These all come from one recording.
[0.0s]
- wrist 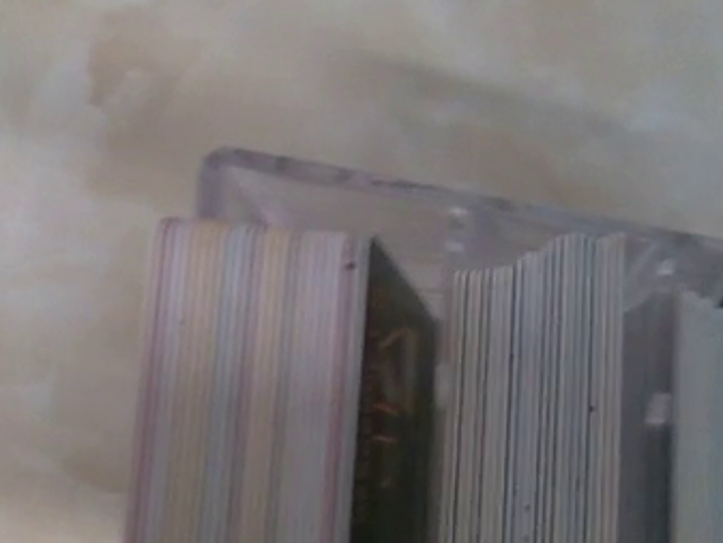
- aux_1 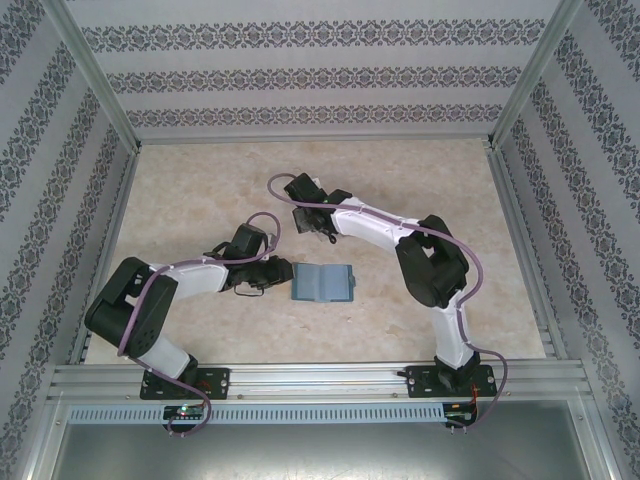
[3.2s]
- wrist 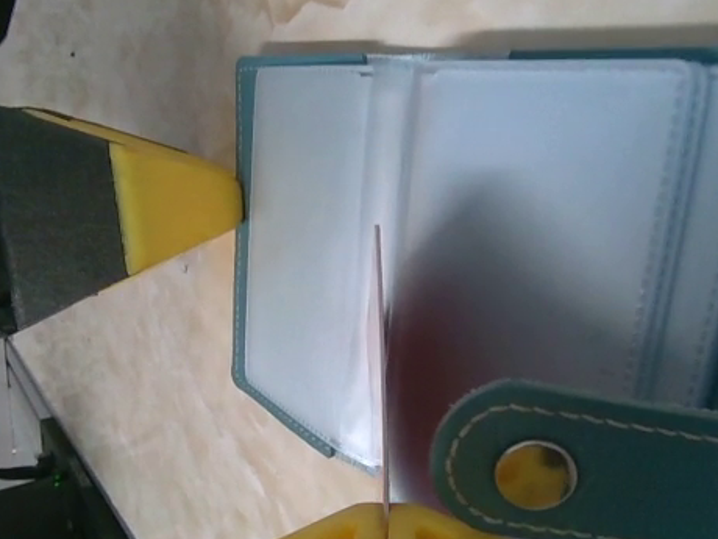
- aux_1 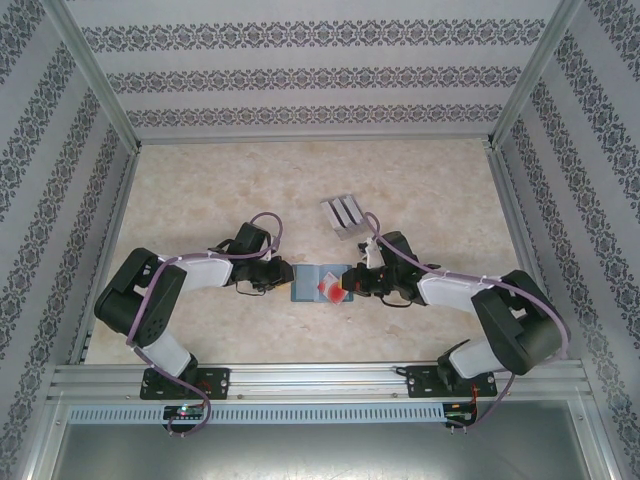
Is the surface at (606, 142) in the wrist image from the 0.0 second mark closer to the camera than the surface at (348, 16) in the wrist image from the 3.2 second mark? nope
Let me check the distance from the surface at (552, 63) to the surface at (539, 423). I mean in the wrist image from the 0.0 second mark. 10.9 centimetres
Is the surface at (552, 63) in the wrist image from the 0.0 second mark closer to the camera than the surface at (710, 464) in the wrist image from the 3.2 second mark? nope
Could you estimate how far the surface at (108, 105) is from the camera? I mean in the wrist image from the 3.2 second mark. 31.2 centimetres
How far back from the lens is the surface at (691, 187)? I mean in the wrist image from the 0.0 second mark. 19.1 centimetres
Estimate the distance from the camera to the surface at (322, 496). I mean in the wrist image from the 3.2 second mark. 18.3 centimetres
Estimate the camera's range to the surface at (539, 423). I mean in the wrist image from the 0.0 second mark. 10.3 centimetres
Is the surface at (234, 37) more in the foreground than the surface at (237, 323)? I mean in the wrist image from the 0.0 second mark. nope
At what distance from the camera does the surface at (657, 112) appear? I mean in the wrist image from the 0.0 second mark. 19.4 centimetres
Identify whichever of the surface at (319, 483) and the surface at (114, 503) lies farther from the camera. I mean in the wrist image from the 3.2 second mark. the surface at (114, 503)
